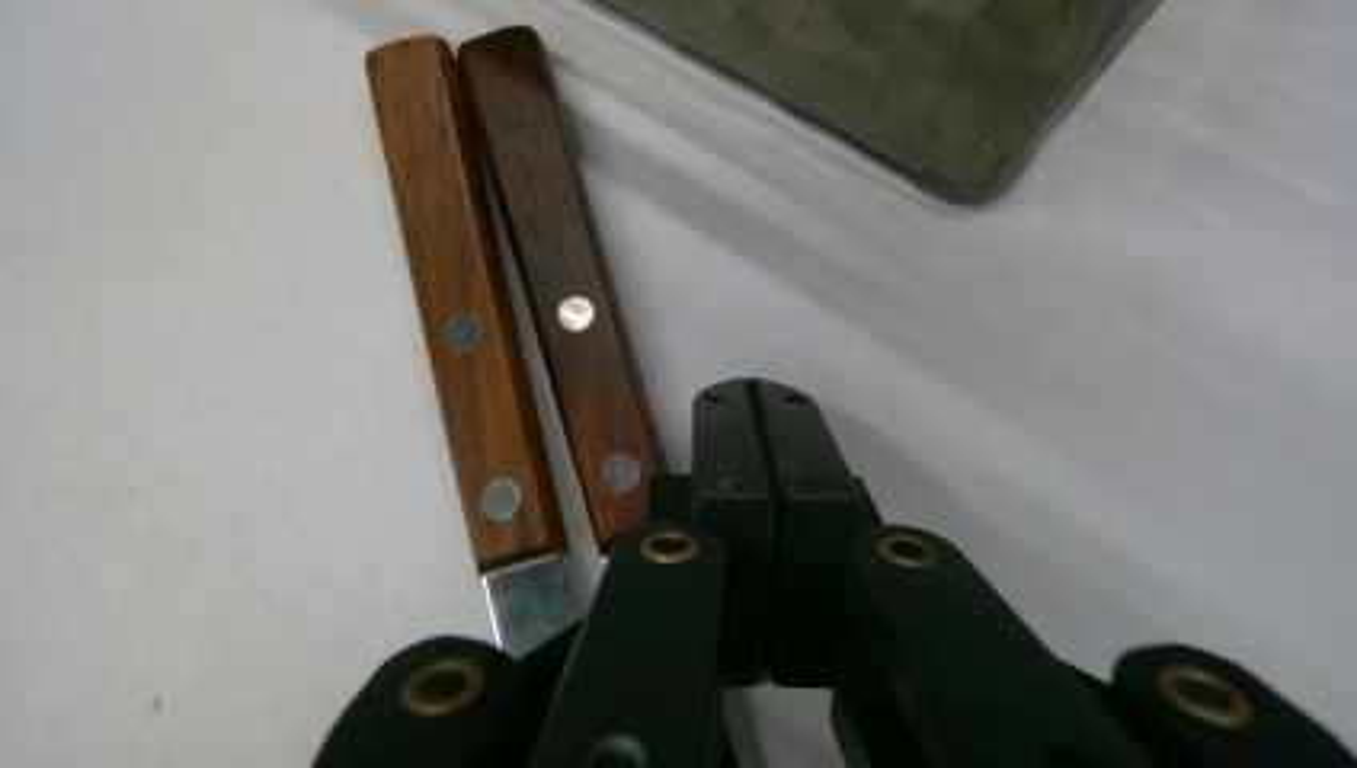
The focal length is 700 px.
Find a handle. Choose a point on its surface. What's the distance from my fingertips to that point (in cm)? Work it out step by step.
Where the fingertips would meet: at (732, 437), depth ≈ 11.2 cm
Handle: at (510, 507), depth ≈ 10.4 cm
Ahead = object depth - fingertip depth = 10.4 - 11.2 = -0.8 cm
Right of the fingertips ≈ -3.4 cm
Down from the fingertips ≈ 1.0 cm
Distance = √(ahead² + right² + down²) = √((-0.8)² + (-3.4)² + 1.0²) = 3.6 cm
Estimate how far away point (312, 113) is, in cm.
13.1
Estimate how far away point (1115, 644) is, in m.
0.10
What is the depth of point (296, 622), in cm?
10.4
